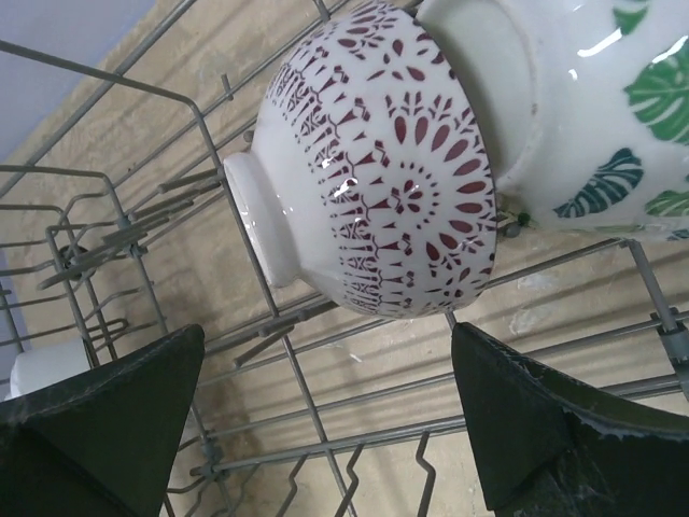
Compared with the jaws, is the patterned bowl near column 362, row 183 on the left or the right?
Right
